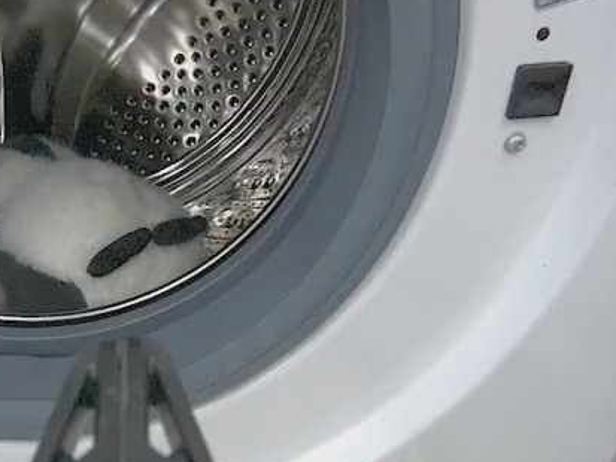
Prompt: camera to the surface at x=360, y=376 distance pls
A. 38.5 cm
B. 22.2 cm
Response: A

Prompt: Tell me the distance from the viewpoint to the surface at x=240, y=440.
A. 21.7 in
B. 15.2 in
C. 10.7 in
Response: B

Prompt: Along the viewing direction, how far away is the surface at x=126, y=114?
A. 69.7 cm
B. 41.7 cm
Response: A

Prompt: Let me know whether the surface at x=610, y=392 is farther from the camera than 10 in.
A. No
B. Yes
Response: B

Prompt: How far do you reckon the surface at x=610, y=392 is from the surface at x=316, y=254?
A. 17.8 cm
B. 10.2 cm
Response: A

